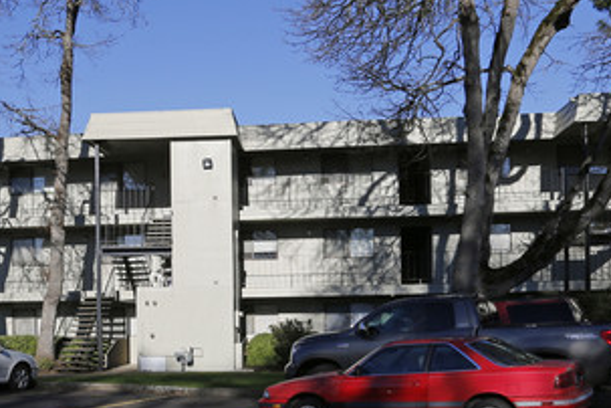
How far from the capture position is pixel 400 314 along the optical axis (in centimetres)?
1728

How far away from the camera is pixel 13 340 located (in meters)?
34.6

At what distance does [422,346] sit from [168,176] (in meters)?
23.4

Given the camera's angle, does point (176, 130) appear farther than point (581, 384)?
Yes

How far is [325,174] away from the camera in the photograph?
35378 millimetres

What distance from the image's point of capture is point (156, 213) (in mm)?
33546

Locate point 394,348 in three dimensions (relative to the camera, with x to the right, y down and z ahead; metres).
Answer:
(1.16, 1.91, 13.87)

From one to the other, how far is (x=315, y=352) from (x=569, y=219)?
31.5ft

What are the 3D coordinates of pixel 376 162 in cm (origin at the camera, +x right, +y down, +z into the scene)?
(239, -143, 3555)

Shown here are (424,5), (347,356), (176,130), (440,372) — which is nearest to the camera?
(440,372)

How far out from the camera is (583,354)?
658 inches

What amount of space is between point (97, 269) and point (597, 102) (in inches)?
624

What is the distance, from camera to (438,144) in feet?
113

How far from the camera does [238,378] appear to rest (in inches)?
934

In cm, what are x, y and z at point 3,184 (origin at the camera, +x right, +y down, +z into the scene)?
(-1084, -67, 3602)

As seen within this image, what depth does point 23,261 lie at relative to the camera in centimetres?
3613

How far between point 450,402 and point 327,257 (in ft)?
72.2

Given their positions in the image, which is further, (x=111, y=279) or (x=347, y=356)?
(x=111, y=279)

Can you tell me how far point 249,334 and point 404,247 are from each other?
20.2 feet

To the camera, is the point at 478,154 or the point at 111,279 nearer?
the point at 478,154

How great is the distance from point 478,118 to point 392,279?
13434 millimetres

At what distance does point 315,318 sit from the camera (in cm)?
3577

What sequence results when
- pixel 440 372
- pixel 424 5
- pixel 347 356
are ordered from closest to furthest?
pixel 440 372
pixel 347 356
pixel 424 5
